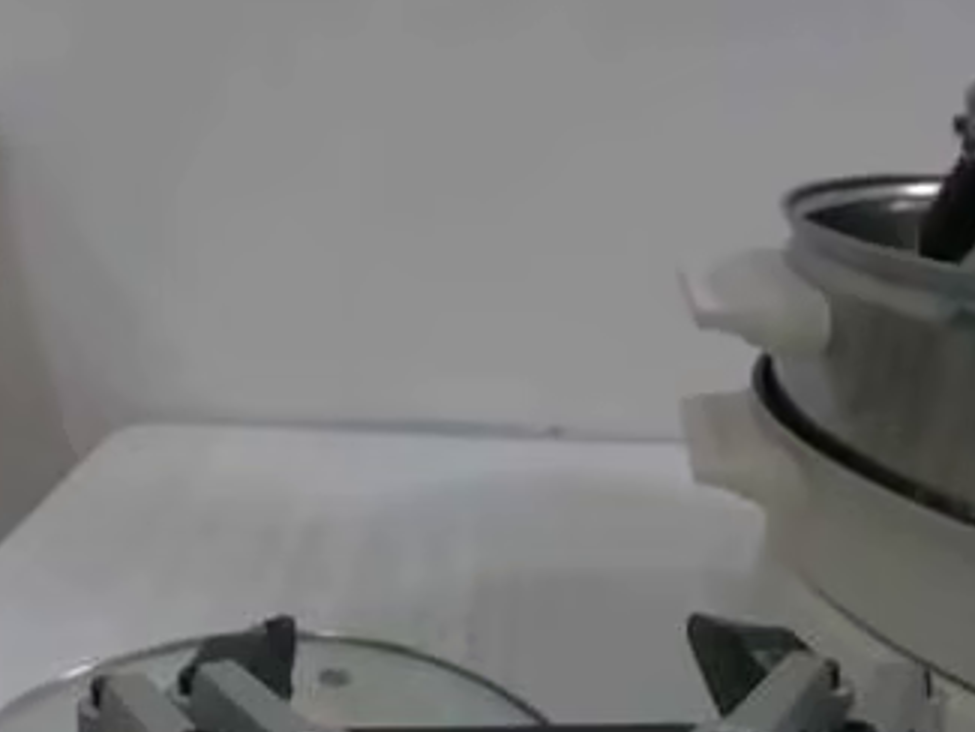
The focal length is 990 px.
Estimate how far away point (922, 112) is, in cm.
63.1
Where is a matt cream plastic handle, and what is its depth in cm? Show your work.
Location: (751, 298)
Opposite edges: (688, 303), (826, 303)
Span in the image = 826 - 688 = 138 px
Physical span ~ 4.6 cm
Distance = focal length * physical span / span in the image = 990 * 4.6 / 138 = 33.0 cm
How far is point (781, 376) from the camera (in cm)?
36.7
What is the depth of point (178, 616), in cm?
50.2
